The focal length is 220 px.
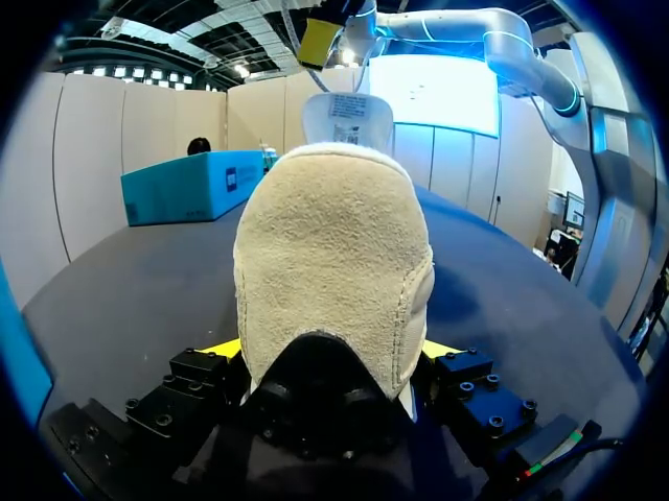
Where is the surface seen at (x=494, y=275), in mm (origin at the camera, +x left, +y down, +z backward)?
(-213, 25, -232)

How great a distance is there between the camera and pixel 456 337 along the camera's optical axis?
14.6cm

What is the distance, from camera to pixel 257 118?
2182mm

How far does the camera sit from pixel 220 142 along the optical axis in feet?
7.75

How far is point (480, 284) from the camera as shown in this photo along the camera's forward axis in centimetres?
21.4

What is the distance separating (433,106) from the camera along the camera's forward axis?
126.1 centimetres

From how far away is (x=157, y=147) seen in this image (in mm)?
1550

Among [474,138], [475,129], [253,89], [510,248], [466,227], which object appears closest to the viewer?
[510,248]

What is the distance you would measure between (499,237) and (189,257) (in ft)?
1.82

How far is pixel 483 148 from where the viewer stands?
1.69 metres

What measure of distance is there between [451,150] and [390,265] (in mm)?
2268

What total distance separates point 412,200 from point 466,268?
0.23m

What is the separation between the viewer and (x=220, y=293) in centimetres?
19.1

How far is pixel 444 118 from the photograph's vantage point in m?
1.25

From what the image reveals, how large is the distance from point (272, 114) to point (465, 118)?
2.04m

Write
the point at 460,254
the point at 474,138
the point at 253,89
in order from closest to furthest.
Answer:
the point at 460,254 → the point at 474,138 → the point at 253,89

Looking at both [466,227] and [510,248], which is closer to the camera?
[510,248]

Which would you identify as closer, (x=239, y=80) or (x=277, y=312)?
(x=277, y=312)

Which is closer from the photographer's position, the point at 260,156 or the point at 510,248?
the point at 510,248

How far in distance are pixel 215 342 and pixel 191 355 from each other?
0.07 meters

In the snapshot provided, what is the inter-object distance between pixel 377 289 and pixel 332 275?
0.57 inches

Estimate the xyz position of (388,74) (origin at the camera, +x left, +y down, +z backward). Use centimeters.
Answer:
(-45.2, -146.8, -129.9)

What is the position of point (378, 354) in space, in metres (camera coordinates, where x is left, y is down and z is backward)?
(-0.015, 0.032, -0.066)
